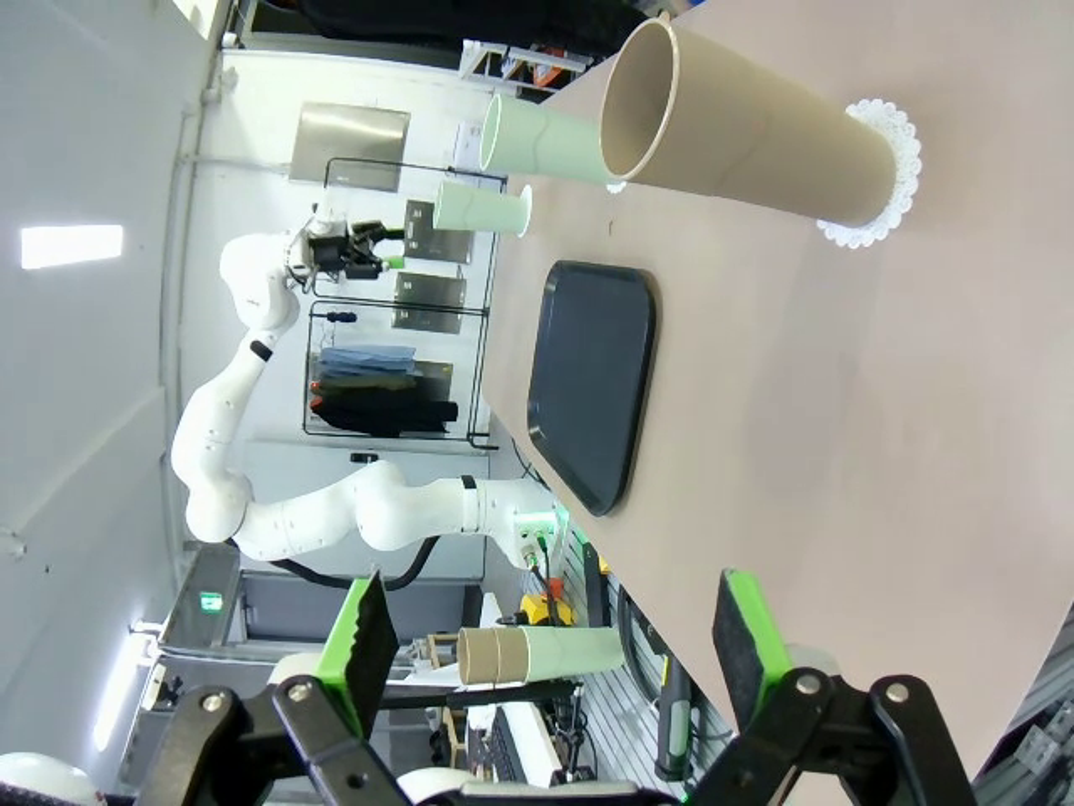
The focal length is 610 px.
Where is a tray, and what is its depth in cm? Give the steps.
Position in the image: (589, 378)
Edge pixels: (574, 494), (606, 266)
Span in the image = √((606 - 574)² + (494 - 266)²) = 230 px
True span ≈ 26.3 cm
Depth = focal length × true span / span in the image = 610 × 26.3 / 230 = 69.8 cm
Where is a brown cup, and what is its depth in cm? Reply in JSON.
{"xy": [739, 123], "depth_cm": 24.4}
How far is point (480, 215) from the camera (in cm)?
99.8
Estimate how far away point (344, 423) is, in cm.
439.6
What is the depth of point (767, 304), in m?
0.41
